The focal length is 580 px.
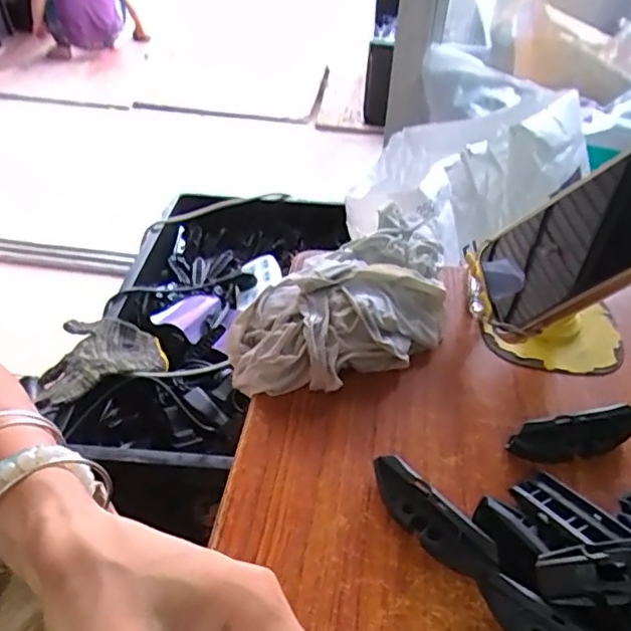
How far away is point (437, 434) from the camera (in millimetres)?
318

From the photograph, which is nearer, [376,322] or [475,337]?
[376,322]

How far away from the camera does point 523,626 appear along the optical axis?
23.0 centimetres

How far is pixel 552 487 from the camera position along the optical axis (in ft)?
0.92

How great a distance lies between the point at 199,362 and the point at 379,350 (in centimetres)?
49.7

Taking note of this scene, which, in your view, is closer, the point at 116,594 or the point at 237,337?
the point at 116,594

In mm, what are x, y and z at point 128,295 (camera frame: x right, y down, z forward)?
(-278, -29, 856)

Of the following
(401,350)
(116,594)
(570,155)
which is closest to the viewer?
(116,594)

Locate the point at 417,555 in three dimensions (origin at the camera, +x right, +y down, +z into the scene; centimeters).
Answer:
(4.7, 11.1, 26.7)

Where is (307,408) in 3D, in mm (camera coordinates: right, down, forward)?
(-4, 53, 329)

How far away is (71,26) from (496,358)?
2.69 m

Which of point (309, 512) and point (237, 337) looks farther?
point (237, 337)

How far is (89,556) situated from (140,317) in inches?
27.40

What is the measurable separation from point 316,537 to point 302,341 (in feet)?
0.36

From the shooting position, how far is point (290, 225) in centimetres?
105.9

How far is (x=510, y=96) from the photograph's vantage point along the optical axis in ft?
3.17

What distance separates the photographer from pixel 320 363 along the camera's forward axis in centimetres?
33.0

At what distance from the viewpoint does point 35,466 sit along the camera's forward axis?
0.812 ft

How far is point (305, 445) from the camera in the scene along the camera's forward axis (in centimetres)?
30.7

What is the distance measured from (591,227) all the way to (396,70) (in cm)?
55.9

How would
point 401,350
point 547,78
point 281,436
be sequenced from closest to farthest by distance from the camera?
point 281,436 < point 401,350 < point 547,78

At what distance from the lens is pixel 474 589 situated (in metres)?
0.26

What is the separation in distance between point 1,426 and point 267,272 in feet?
2.20
